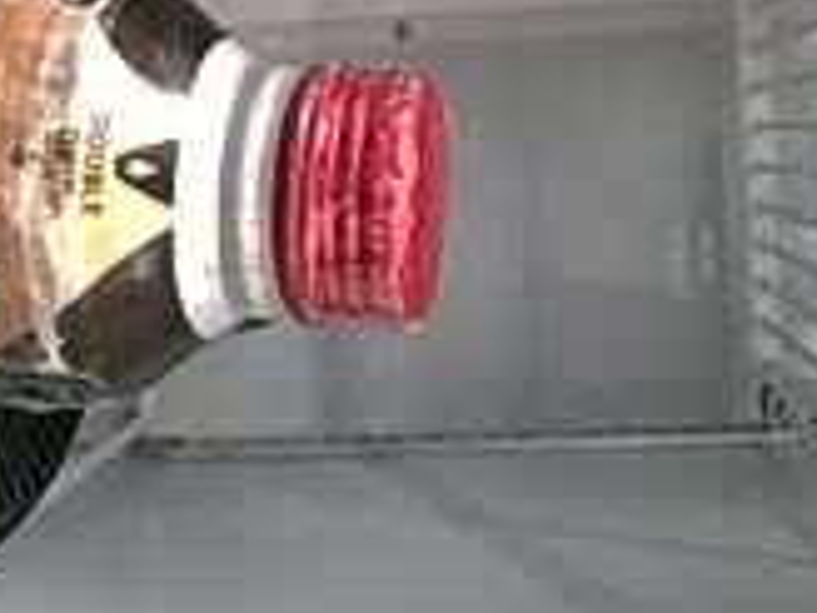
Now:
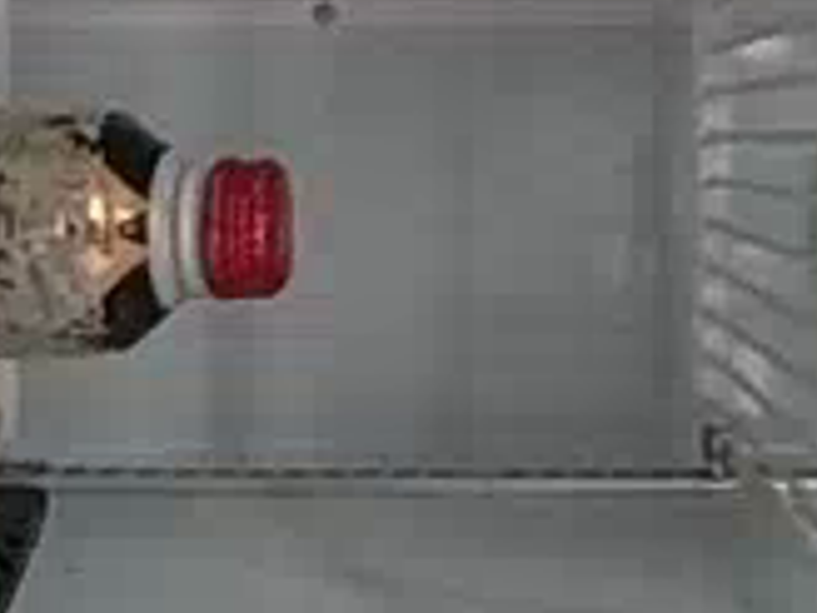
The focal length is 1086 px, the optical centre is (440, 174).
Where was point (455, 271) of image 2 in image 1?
[533, 257]
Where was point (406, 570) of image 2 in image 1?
[502, 512]
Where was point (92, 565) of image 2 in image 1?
[236, 515]
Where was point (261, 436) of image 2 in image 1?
[368, 409]
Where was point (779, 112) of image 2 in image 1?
out of view
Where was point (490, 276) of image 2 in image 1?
[565, 260]
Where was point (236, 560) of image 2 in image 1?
[357, 509]
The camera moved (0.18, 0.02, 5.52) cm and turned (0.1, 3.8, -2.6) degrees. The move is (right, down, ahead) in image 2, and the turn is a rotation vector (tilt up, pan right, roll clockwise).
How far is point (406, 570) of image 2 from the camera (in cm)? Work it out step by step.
Match in image 1: (502, 512)
Lens distortion: small
With the camera's turn undone = (502, 512) rotated by (-0.1, -3.8, 2.6) degrees = (415, 515)
Shift in y = 515 - 570 = -55 px
Pixels from centre = 515 - 174 = 341 px
Depth = (focal length × move down - pixels from centre × move ahead) / shift = (1086 × 0.02 - 341 × 5.52) / (-55) = (21.72 - 1882.32) / (-55) = -1860.6 / (-55) = 33.8 cm
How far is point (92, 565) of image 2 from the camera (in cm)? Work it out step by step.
Match in image 1: (236, 515)
Lens distortion: small
With the camera's turn undone = (236, 515) rotated by (-0.1, -3.8, 2.6) degrees = (145, 511)
Shift in y = 511 - 565 = -54 px
Pixels from centre = 511 - 174 = 337 px
Depth = (focal length × move down - pixels from centre × move ahead) / shift = (1086 × 0.02 - 337 × 5.52) / (-54) = (21.72 - 1860.24) / (-54) = -1838.52 / (-54) = 34.0 cm
